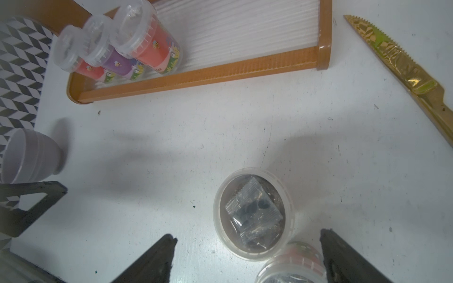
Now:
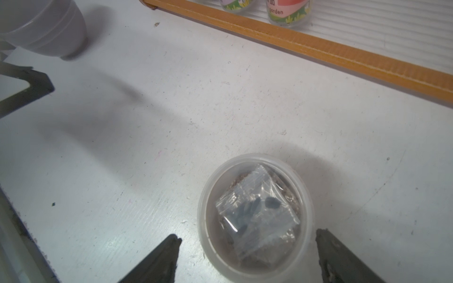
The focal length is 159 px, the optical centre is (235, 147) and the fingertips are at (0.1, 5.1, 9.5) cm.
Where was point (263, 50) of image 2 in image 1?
[169, 94]
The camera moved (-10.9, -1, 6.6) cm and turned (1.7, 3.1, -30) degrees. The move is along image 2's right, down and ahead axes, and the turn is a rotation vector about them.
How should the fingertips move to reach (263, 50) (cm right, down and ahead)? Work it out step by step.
Same point in image 1: (169, 94)
Lens distortion: small
Corrected for the turn = (169, 94) rotated by (-1.7, -3.1, 30) degrees = (195, 70)
Parallax in x = 195 − 263 = -68 px
Pixels from centre = 195 − 235 = -40 px
Depth = (focal length × move right − pixels from centre × move ahead) ÷ parallax = (159 × (-10.9) − (-40) × 6.6) ÷ (-68) = (-1733.1 − (-264)) ÷ (-68) = -1469.1 ÷ (-68) = 21.6 cm
Right of the camera ≈ 3.8 cm
Down from the camera ≈ -12.4 cm
Offset = (right, down, depth) − fingertips = (3.8, -12.4, 21.6) − (0.1, 5.1, 9.5) = (3.7, -17.5, 12.1) cm
Would closing now pinch that exact spot? no
